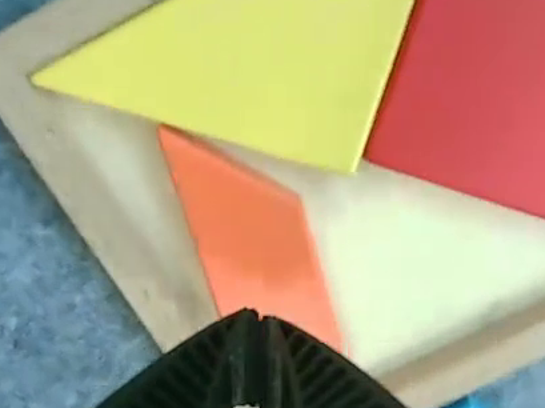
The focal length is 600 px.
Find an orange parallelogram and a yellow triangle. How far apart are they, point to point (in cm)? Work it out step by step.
Orange parallelogram: at (251, 243), depth ≈ 13.1 cm
Yellow triangle: at (269, 42), depth ≈ 11.6 cm
Offset across the image ≈ 4.0 cm
Depth offset = 13.1 − 11.6 = 1.5 cm
Distance = √(offset across the image² + depth offset²) = √(4.0² + 1.5²) = 4.3 cm
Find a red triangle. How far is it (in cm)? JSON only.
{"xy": [497, 83], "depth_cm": 12.3}
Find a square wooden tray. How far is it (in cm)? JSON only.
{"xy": [96, 230], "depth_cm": 12.7}
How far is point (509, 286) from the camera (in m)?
0.142
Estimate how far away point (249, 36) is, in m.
0.116
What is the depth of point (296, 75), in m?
0.118
